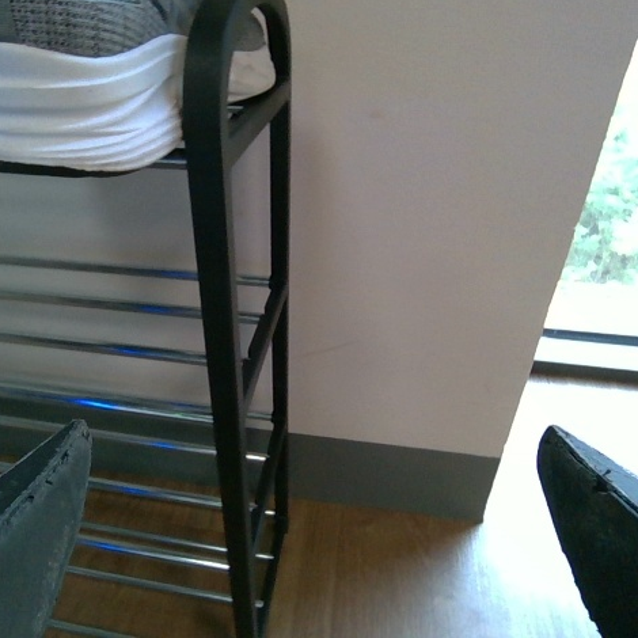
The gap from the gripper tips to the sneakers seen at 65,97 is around 0.18 meters.
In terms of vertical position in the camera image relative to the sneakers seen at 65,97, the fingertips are further down.
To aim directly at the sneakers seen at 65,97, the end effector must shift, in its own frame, up.
